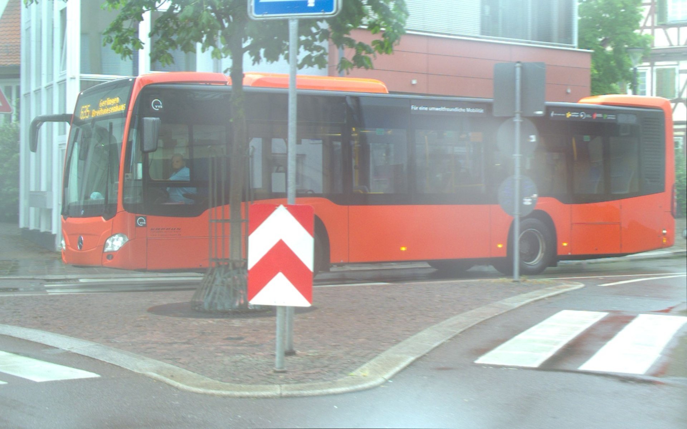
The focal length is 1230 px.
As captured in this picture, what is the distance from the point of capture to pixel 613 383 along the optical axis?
921cm

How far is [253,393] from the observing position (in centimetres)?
889

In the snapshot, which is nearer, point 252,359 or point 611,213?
point 252,359

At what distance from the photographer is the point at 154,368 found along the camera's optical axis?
918cm

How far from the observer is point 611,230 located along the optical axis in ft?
67.8

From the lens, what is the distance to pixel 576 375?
9205mm

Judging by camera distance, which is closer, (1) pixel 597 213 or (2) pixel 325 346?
(2) pixel 325 346

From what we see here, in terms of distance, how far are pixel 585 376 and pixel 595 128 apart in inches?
470

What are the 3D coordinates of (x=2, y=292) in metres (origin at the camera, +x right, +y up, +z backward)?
(-4.54, -1.10, -16.45)

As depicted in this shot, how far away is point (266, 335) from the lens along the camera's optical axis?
443 inches

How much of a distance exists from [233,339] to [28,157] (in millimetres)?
22038

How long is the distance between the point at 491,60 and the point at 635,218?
6.45 metres

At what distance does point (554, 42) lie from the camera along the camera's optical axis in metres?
29.2

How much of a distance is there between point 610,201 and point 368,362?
12329 millimetres

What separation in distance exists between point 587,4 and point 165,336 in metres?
19.3

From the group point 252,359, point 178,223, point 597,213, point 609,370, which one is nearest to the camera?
point 252,359

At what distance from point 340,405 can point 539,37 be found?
19.7 m

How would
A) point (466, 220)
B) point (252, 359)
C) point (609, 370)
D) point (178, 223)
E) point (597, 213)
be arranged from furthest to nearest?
point (597, 213), point (466, 220), point (178, 223), point (609, 370), point (252, 359)

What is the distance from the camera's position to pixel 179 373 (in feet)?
29.8

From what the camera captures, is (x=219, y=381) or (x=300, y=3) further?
(x=300, y=3)

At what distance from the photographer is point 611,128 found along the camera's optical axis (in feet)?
67.6

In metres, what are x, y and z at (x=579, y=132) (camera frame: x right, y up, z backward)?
(3.93, 1.27, -20.23)

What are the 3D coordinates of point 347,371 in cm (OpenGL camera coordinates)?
(5, -119, -912)
